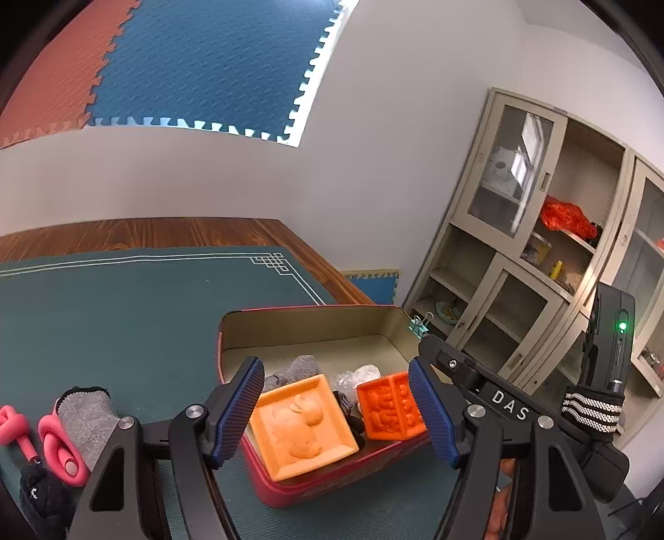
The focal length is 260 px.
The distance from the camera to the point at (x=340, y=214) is 86.3 cm.
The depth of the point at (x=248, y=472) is 16.1 cm.
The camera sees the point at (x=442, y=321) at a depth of 147.9 cm.
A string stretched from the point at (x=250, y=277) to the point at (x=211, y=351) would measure 17.8 cm.
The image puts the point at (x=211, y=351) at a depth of 25.6 cm.
